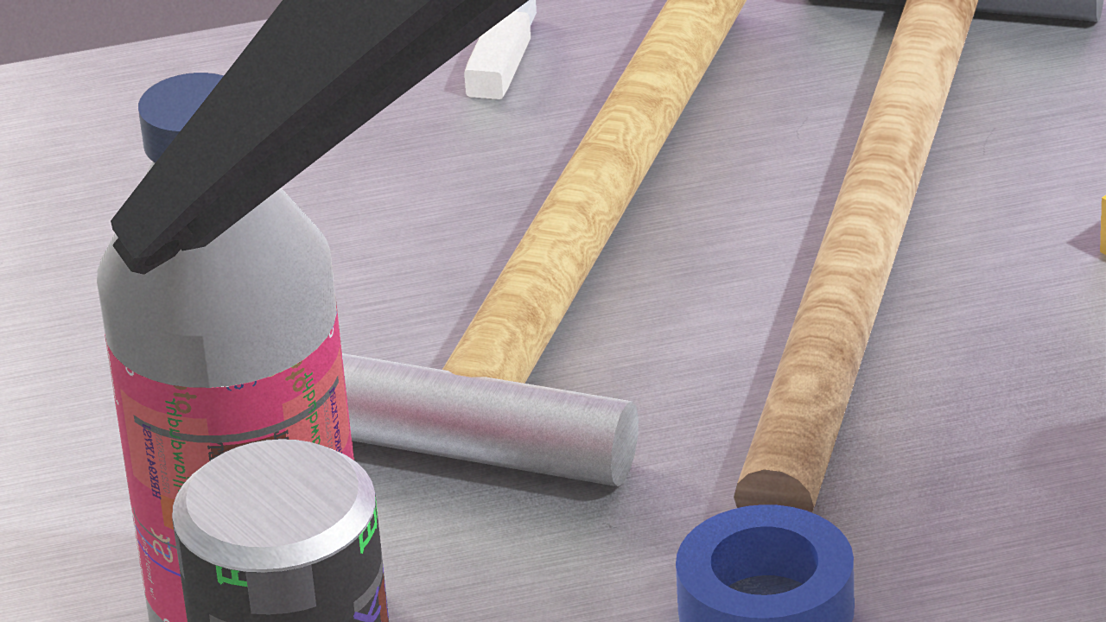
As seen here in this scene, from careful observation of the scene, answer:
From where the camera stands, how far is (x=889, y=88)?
1.363 metres

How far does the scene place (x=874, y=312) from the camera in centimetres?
127.4

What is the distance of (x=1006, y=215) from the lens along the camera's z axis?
52.72 inches

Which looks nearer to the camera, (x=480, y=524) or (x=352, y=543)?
(x=352, y=543)

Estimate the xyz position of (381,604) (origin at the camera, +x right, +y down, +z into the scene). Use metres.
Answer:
(-0.045, 0.077, 1.035)

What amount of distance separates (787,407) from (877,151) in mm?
145

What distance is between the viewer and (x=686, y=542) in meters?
1.176

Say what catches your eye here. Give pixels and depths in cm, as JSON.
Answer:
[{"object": "plug", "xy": [499, 54], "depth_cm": 141.8}]

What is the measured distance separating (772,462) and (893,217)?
0.143m

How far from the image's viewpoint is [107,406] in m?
1.280

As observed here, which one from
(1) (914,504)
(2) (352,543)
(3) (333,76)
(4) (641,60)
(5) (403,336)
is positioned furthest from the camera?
(4) (641,60)

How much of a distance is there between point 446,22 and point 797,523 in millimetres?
456

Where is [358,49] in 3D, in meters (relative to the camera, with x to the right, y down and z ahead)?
(-0.036, -0.048, 0.729)

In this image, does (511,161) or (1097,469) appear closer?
(1097,469)

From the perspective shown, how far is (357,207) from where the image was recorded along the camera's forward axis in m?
1.366

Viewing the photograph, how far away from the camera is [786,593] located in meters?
1.154

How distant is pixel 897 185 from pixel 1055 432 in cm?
12.0

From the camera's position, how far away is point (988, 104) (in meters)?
1.396
